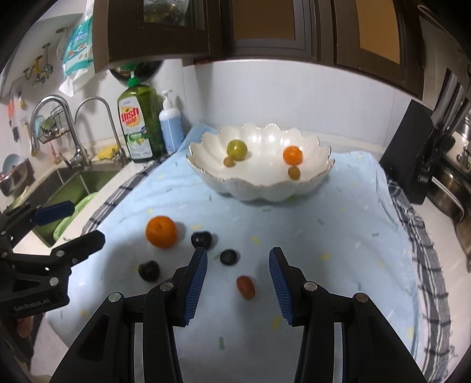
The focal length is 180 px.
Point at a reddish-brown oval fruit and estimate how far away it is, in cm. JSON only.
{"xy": [246, 286], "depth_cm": 18.2}
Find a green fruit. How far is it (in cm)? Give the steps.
Position in the image: (238, 149)
Edge pixels: (226, 150), (247, 150)
Size in pixels = 247 - 226 = 21 px
Actual size ≈ 4.7 cm
Depth = focal length · actual size / size in pixels = 180 · 4.7 / 21 = 40.3 cm
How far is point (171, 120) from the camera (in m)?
0.413
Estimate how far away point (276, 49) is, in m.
0.405
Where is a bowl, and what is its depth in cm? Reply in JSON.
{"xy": [259, 177], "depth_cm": 35.7}
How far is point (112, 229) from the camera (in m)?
0.259
